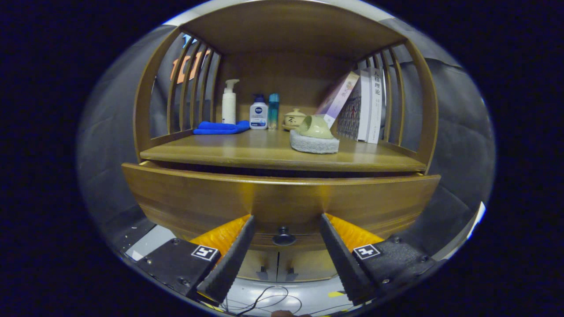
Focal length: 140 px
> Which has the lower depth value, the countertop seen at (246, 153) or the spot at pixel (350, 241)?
spot at pixel (350, 241)
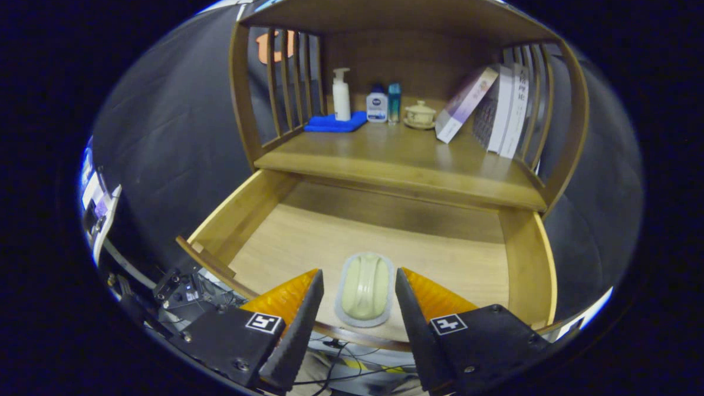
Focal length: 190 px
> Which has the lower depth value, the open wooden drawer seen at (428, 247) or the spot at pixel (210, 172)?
open wooden drawer seen at (428, 247)
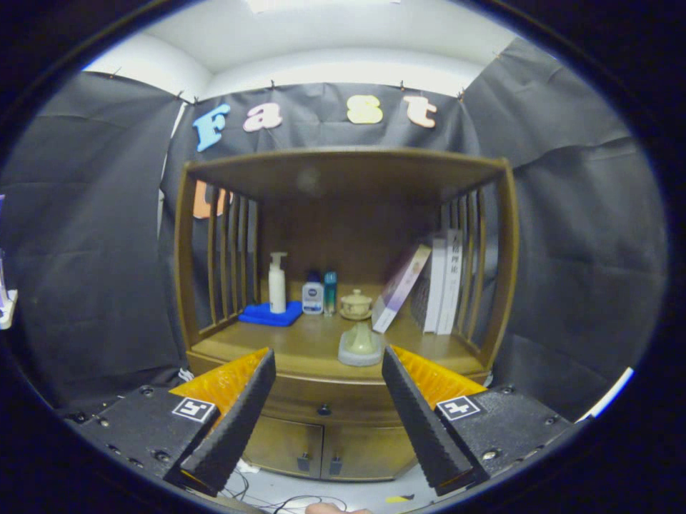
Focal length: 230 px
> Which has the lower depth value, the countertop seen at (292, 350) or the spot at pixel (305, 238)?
countertop seen at (292, 350)
